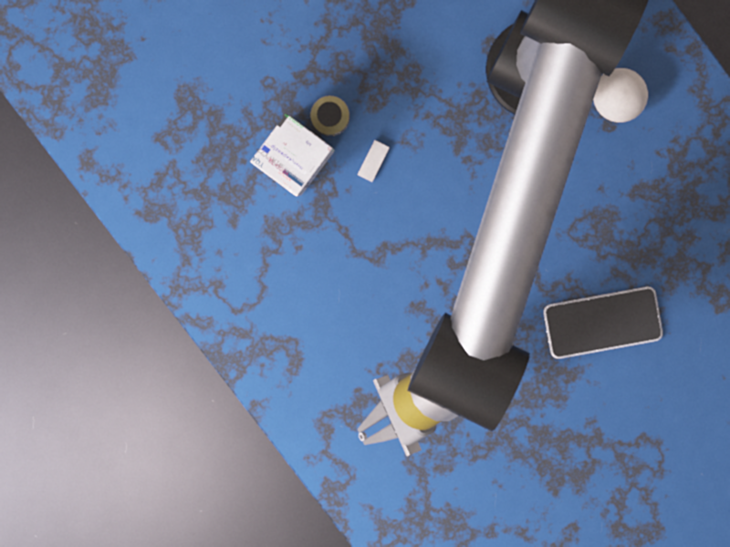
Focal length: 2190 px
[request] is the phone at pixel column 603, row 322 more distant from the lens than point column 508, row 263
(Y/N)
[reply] Y
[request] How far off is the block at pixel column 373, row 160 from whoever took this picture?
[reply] ~272 cm
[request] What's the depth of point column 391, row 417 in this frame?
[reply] ~253 cm
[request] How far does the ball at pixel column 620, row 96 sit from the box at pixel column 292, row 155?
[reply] ~42 cm
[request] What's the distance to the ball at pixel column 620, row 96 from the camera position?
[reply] ~267 cm
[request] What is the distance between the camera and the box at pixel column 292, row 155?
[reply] ~255 cm
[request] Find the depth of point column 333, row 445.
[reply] ~275 cm
